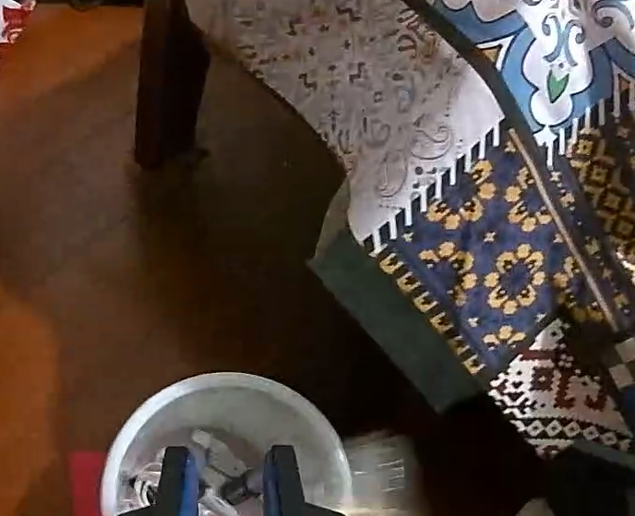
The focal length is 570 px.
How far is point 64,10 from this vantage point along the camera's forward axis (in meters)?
0.743

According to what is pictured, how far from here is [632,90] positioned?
0.262m

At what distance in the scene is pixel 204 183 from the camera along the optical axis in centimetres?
69.2

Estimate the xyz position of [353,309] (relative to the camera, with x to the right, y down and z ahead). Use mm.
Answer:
(43, 60, 668)

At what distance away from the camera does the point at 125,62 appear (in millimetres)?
733

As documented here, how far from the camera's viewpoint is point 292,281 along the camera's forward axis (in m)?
0.675

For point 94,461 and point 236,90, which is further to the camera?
point 236,90

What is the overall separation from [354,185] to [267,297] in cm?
37.4

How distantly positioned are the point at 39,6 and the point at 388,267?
29.35 inches

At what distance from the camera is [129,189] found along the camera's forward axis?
2.154ft

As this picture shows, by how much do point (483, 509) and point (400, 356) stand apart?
8.79 inches

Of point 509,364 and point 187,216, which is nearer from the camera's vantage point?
point 509,364

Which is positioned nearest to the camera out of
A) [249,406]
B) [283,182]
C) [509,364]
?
[509,364]

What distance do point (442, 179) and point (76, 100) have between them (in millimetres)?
584

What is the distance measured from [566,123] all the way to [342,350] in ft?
1.428

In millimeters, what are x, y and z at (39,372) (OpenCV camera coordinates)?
(-292, 117, 537)

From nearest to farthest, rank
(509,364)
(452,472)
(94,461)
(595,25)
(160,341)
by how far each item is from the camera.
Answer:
(595,25)
(509,364)
(94,461)
(160,341)
(452,472)

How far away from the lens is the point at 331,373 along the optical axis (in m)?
0.644

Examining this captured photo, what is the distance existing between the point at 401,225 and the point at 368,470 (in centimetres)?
41.8

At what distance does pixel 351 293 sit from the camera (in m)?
0.654

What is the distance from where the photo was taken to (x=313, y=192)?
28.99 inches

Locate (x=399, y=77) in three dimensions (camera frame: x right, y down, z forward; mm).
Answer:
(45, -97, 293)
